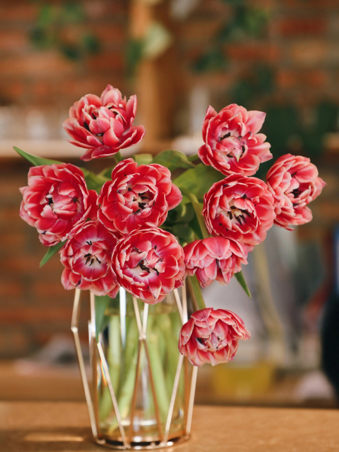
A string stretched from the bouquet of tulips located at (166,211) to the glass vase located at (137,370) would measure 199 millimeters.
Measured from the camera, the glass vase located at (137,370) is 895 millimeters away.
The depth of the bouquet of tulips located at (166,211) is 795 millimeters.
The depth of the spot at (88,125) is 827 millimeters.
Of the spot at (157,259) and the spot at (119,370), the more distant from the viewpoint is the spot at (119,370).
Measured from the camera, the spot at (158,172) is 797 millimeters away.
